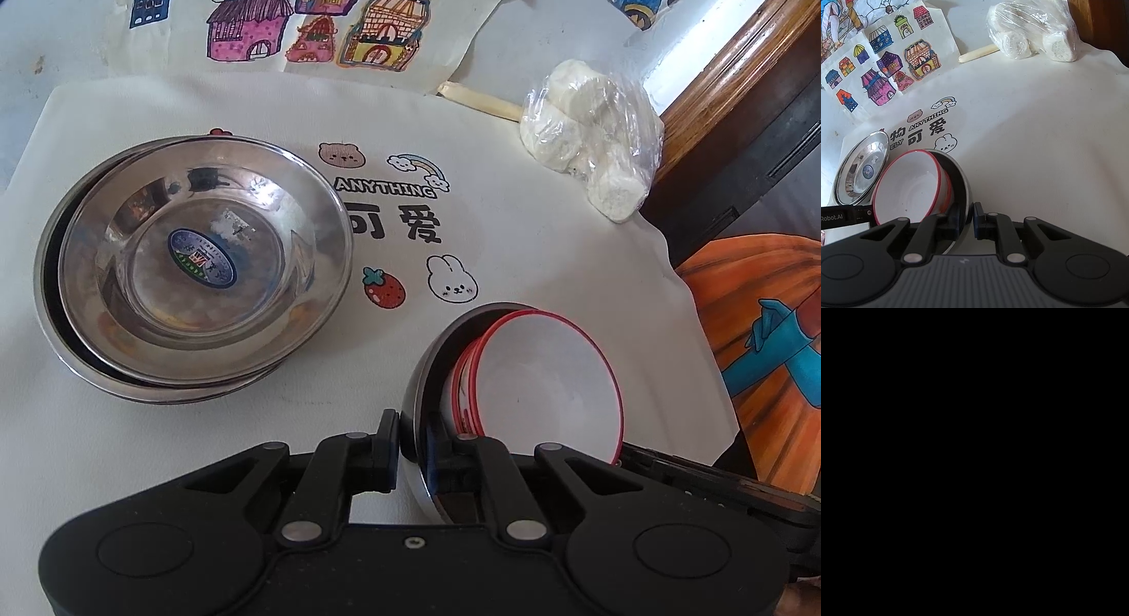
Prompt: Estimate depth: the white bowls located at (910, 186).
Response: 16.4 cm, roughly.

Prompt: Which of point (842, 116) and point (943, 117) is the camera farther from?
Response: It would be point (842, 116).

Prompt: Estimate the distance that separates the white bowls located at (910, 186) and the paper roll located at (1014, 42).
Response: The distance is about 36.8 cm.

Prompt: What's the z-distance of the paper roll located at (1014, 42) from the camera?
Response: The camera is 33.5 cm from the paper roll located at (1014, 42).

